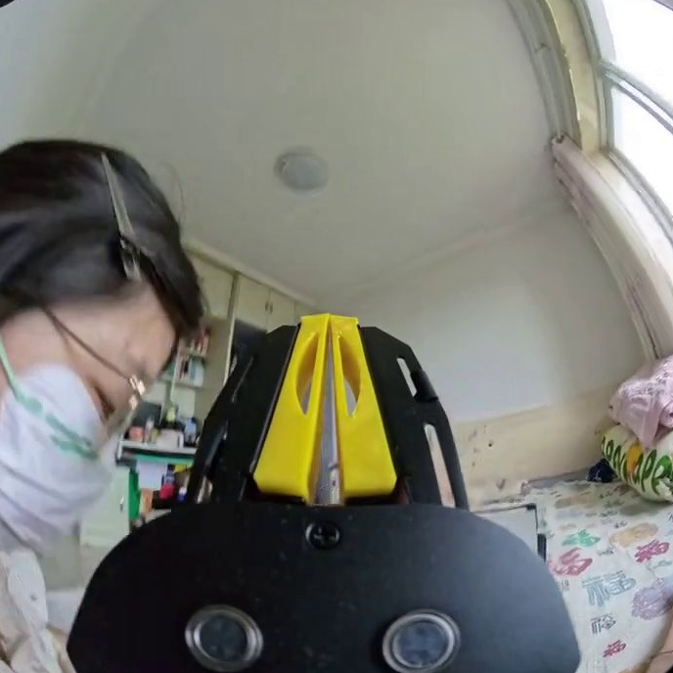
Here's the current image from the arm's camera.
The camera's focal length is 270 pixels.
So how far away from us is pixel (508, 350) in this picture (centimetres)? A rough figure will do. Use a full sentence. From where the picture was taken, pixel (508, 350) is about 296 centimeters away.
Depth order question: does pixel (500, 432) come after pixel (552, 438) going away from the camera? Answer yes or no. Yes
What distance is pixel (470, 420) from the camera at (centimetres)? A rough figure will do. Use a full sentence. The distance between the lens and pixel (470, 420) is 304 centimeters.
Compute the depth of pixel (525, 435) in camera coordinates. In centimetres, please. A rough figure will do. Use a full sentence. Pixel (525, 435) has a depth from the camera of 254 centimeters.
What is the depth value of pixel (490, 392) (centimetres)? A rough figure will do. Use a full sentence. The depth of pixel (490, 392) is 296 centimeters.
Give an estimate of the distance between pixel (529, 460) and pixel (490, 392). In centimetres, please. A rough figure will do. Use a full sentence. The actual distance between pixel (529, 460) and pixel (490, 392) is close to 92 centimeters.
